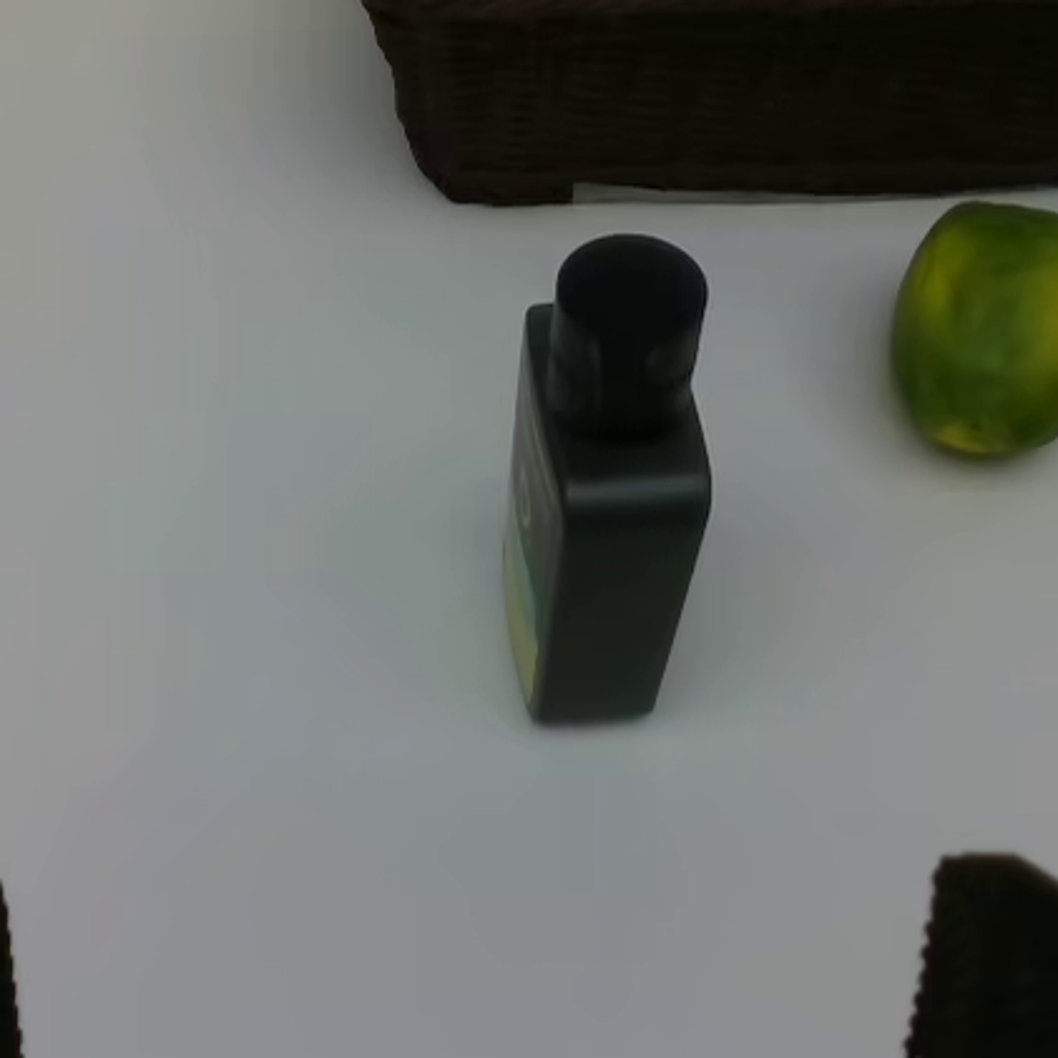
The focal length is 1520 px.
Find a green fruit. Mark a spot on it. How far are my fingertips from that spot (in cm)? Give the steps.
Where the fingertips would meet: at (467, 912), depth ≈ 12.4 cm
Green fruit: at (1006, 300), depth ≈ 43.5 cm
Ahead = object depth - fingertip depth = 43.5 - 12.4 = 31.1 cm
Right of the fingertips ≈ 16.1 cm
Down from the fingertips ≈ -9.8 cm
Straight-line distance = √(ahead² + right² + down²) = √(31.1² + 16.1² + (-9.8)²) = 36.4 cm
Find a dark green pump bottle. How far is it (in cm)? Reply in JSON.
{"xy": [609, 456], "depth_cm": 33.6}
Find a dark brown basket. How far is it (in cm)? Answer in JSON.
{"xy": [855, 61], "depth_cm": 47.4}
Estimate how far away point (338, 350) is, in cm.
49.3
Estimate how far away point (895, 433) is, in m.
0.475
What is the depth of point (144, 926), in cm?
37.7
